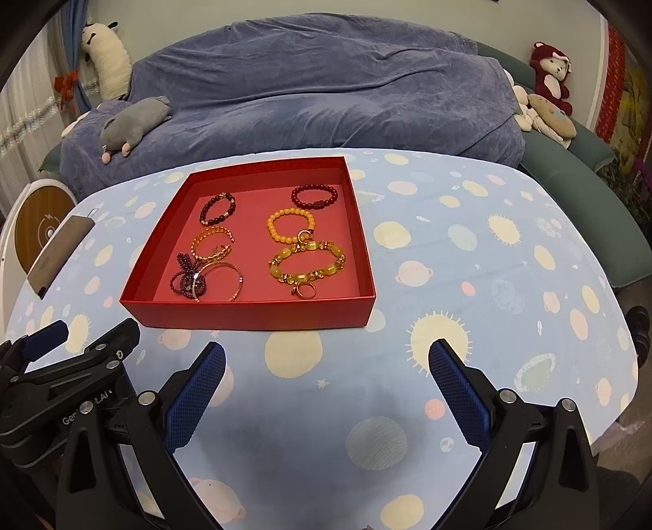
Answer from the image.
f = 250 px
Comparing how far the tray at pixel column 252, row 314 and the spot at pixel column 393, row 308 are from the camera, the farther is the spot at pixel column 393, row 308.
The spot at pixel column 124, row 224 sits 34.5 centimeters from the camera.
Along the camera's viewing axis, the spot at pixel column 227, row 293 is 25.3 centimeters out.
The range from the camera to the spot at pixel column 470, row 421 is 6.7 centimeters.
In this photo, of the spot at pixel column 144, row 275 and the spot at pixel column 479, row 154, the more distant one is the spot at pixel column 479, row 154.
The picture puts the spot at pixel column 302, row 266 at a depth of 27.3 centimeters.
